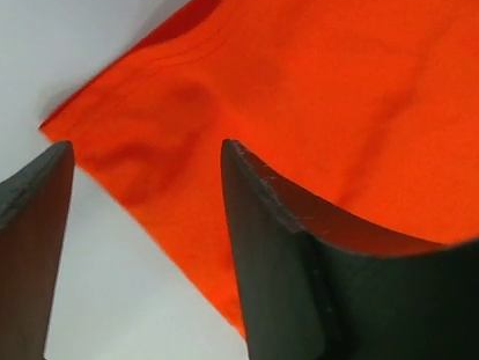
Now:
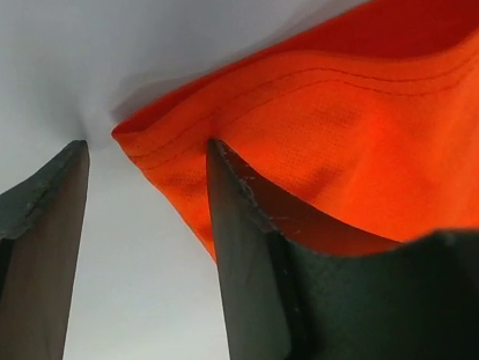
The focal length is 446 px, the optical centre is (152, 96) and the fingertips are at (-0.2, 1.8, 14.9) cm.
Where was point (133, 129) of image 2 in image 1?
[52, 124]
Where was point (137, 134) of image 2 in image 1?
[55, 127]
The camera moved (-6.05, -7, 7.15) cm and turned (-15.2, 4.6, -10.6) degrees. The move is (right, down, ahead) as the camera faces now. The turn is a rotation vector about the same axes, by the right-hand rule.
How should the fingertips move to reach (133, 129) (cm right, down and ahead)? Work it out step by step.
In image 1: (52, 124)
Lens distortion: small
With the camera's turn undone = (52, 124) rotated by (15.2, -4.6, 10.6) degrees = (18, -19)
Shift in y = -19 - 129 = -148 px
Pixels from centre = -19 - 96 = -115 px
Depth = (focal length * move down - pixels from centre * move ahead) / shift = (446 * (-7) - (-115) * 7.15) / (-148) = (-3122 - (-822.25)) / (-148) = -2299.75 / (-148) = 15.5 cm
Right of the camera = (x - centre x) * depth / focal length = (133 - 152) * 15.5 / 446 = -0.7 cm
Down from the camera = (y - centre y) * depth / focal length = (129 - 96) * 15.5 / 446 = 1.1 cm
From the fingertips = (right, down, depth) - fingertips = (-0.7, 1.1, 15.5) - (-0.2, 1.8, 14.9) = (-0.5, -0.7, 0.6) cm
Between the fingers? maybe
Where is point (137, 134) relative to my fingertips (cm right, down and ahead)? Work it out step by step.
In image 1: (55, 127)
Lens distortion: small
With the camera's turn undone = (55, 127) rotated by (15.2, -4.6, 10.6) degrees = (21, -15)
Shift in y = -15 - 134 = -149 px
Pixels from centre = -15 - 96 = -111 px
Depth = (focal length * move down - pixels from centre * move ahead) / shift = (446 * (-7) - (-111) * 7.15) / (-149) = (-3122 - (-793.65)) / (-149) = -2328.35 / (-149) = 15.6 cm
Right of the camera = (x - centre x) * depth / focal length = (137 - 152) * 15.6 / 446 = -0.5 cm
Down from the camera = (y - centre y) * depth / focal length = (134 - 96) * 15.6 / 446 = 1.3 cm
From the fingertips = (right, down, depth) - fingertips = (-0.5, 1.3, 15.6) - (-0.2, 1.8, 14.9) = (-0.3, -0.5, 0.7) cm
Between the fingers? maybe
